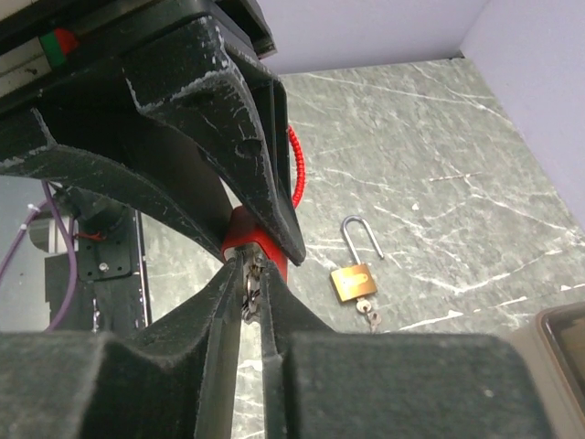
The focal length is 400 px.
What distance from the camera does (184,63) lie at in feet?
0.263

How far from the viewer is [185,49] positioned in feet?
0.262

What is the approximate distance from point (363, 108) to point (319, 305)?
39.3cm

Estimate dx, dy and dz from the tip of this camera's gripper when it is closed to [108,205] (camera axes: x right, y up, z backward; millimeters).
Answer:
(-233, 37, -369)

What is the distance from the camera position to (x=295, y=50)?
758 mm

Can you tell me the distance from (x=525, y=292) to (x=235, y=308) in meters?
0.633

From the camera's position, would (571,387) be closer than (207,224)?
No

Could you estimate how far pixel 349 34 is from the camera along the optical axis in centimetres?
76.5

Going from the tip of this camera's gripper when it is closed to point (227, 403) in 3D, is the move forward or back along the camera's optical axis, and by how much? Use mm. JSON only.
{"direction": "back", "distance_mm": 53}

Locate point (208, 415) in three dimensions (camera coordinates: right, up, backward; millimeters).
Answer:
(-14, -34, -67)

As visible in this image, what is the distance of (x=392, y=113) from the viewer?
2.493 ft

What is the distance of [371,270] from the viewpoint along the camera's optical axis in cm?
60.2

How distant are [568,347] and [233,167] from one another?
50.7 cm

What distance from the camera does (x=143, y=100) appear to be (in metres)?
0.080

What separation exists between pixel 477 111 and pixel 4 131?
33.41 inches

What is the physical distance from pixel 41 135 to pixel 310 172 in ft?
1.947

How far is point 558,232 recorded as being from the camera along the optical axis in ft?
2.245

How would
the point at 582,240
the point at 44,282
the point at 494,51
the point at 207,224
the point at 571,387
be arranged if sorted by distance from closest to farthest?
the point at 207,224
the point at 571,387
the point at 44,282
the point at 582,240
the point at 494,51

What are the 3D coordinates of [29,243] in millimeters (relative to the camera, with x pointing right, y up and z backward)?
(-374, -34, -537)

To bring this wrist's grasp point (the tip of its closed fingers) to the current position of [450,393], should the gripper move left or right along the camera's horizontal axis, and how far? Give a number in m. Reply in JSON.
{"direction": "right", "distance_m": 0.028}

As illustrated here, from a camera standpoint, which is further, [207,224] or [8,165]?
[207,224]

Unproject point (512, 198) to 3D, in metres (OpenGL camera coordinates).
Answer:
(0.376, 0.035, -0.704)

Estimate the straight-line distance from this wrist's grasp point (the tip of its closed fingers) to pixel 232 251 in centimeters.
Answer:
1.1

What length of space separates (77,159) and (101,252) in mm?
497

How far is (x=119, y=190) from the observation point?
0.120 m

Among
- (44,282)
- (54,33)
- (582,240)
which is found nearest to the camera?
(54,33)

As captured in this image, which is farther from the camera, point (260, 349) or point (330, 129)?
point (330, 129)
